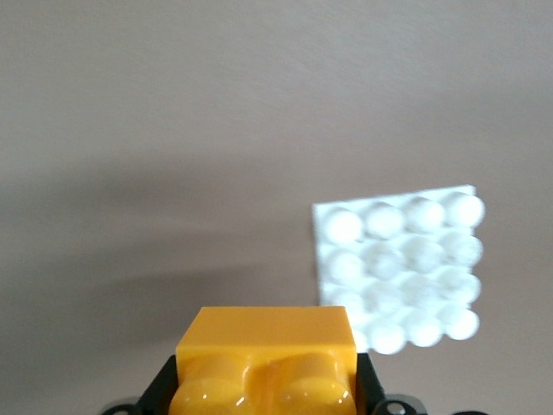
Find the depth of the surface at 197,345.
approx. 13.5 cm

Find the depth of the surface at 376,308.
approx. 29.8 cm

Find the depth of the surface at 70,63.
approx. 24.8 cm

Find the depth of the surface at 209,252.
approx. 28.6 cm

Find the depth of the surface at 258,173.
approx. 27.8 cm

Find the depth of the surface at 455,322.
approx. 31.0 cm

